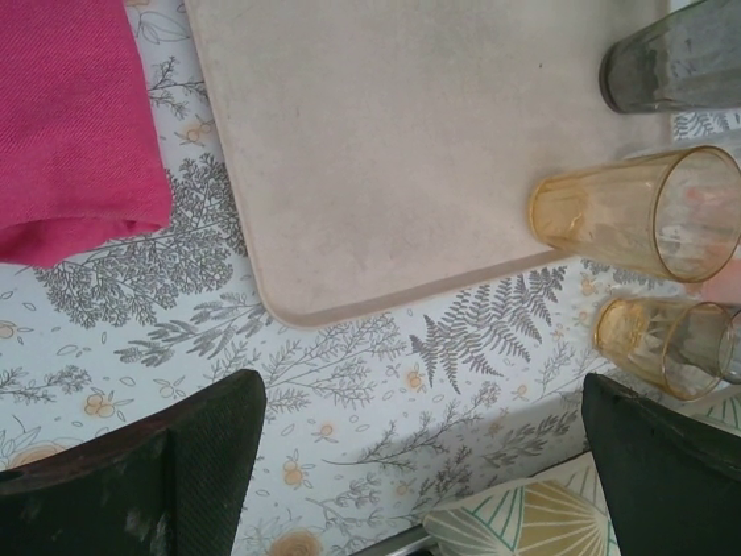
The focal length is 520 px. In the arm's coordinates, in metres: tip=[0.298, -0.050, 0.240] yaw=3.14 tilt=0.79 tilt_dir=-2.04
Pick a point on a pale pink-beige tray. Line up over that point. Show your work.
Pale pink-beige tray: at (390, 128)
Where the gripper would land: (289, 289)
Error right in the picture ≈ 0.076 m
Error up in the picture ≈ 0.111 m
Picture right, in the arm's axes = (cos(yaw), sin(yaw)) = (cos(3.14), sin(3.14)) = (-1.000, 0.002)
Picture up, in the arm's axes = (-sin(yaw), cos(yaw)) = (-0.002, -1.000)
Move = error right × picture right + error up × picture up = 0.076 × (-1.000, 0.002) + 0.111 × (-0.002, -1.000) = (-0.076, -0.111) m
Goal = tip + move = (0.298, -0.050) + (-0.076, -0.111) = (0.222, -0.161) m
Length of the move = √((-0.076)² + (-0.111)²) = 0.135 m
Lined up to begin with (within 0.02 m)? 0.135 ≥ 0.02, so no
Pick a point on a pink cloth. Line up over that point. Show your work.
Pink cloth: at (83, 178)
Where the gripper would land: (289, 289)
Error right in the picture ≈ -0.110 m
Error up in the picture ≈ 0.070 m
Picture right, in the arm's axes = (cos(yaw), sin(yaw)) = (cos(3.14), sin(3.14)) = (-1.000, 0.002)
Picture up, in the arm's axes = (-sin(yaw), cos(yaw)) = (-0.002, -1.000)
Move = error right × picture right + error up × picture up = -0.110 × (-1.000, 0.002) + 0.070 × (-0.002, -1.000) = (0.110, -0.070) m
Goal = tip + move = (0.298, -0.050) + (0.110, -0.070) = (0.408, -0.120) m
Length of the move = √(0.110² + (-0.070)²) = 0.130 m
Lined up to begin with (within 0.02 m)? 0.130 ≥ 0.02, so no
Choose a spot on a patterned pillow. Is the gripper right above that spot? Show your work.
Patterned pillow: at (529, 547)
Where the gripper would land: (289, 289)
Error right in the picture ≈ 0.144 m
Error up in the picture ≈ -0.183 m
Picture right, in the arm's axes = (cos(yaw), sin(yaw)) = (cos(3.14), sin(3.14)) = (-1.000, 0.002)
Picture up, in the arm's axes = (-sin(yaw), cos(yaw)) = (-0.002, -1.000)
Move = error right × picture right + error up × picture up = 0.144 × (-1.000, 0.002) + (-0.183) × (-0.002, -1.000) = (-0.144, 0.183) m
Goal = tip + move = (0.298, -0.050) + (-0.144, 0.183) = (0.154, 0.133) m
Length of the move = √((-0.144)² + 0.183²) = 0.233 m
Lined up (within 0.02 m)? 0.233 ≥ 0.02, so no
